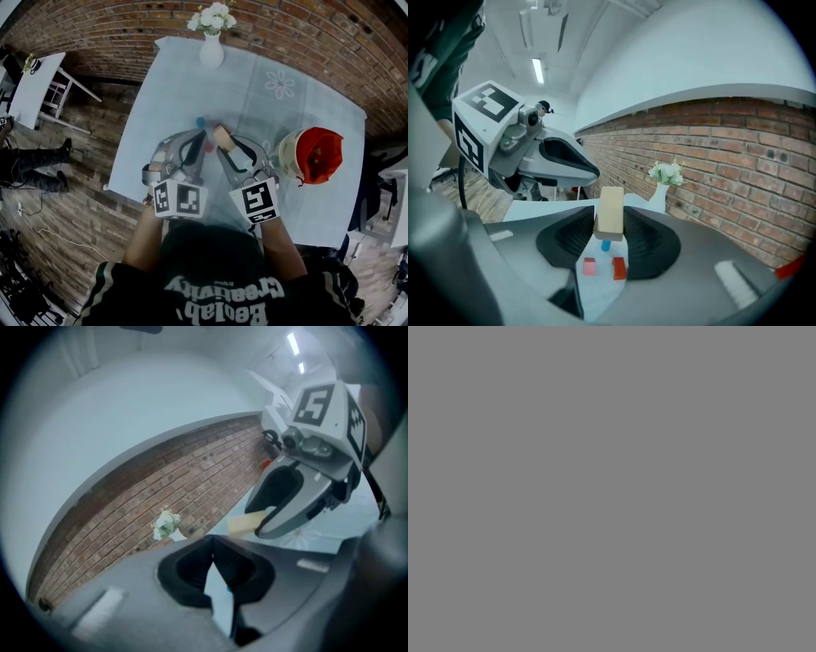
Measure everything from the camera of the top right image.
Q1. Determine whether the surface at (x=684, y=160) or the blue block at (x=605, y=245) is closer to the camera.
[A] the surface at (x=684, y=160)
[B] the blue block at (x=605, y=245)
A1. [B]

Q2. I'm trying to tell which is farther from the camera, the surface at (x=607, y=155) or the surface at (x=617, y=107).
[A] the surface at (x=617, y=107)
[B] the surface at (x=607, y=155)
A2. [B]

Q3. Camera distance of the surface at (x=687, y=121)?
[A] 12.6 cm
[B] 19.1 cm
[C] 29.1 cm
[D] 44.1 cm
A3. [D]

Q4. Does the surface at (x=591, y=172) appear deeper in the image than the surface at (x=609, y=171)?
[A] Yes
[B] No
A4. [B]

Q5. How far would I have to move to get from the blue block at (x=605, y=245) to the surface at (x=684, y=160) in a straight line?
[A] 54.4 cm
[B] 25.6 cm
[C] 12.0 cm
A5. [A]

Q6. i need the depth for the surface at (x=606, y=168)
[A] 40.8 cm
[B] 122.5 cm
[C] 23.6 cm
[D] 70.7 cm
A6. [B]

